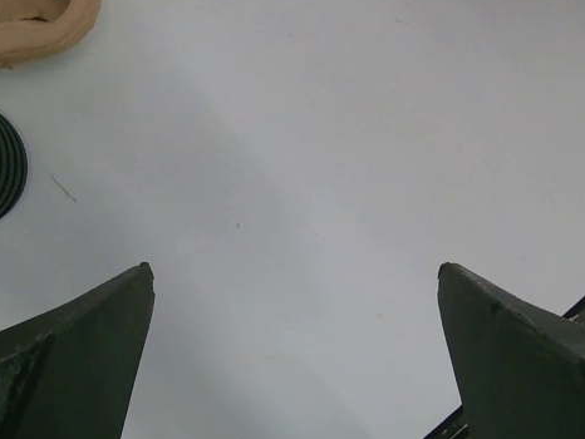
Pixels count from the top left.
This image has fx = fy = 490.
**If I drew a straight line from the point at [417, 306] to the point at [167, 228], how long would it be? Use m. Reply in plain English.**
The Euclidean distance from the point at [417, 306] to the point at [167, 228] measures 0.193 meters.

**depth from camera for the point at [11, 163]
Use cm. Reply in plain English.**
The point at [11, 163] lies at roughly 30.7 centimeters from the camera.

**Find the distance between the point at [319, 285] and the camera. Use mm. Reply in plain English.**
The distance between the lens and the point at [319, 285] is 362 millimeters.

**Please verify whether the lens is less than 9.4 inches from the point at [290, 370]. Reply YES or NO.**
NO

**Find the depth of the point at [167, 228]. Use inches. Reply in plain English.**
The camera is separated from the point at [167, 228] by 13.8 inches.

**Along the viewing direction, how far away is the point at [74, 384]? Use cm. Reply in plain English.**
In this image, the depth of the point at [74, 384] is roughly 9.9 centimeters.

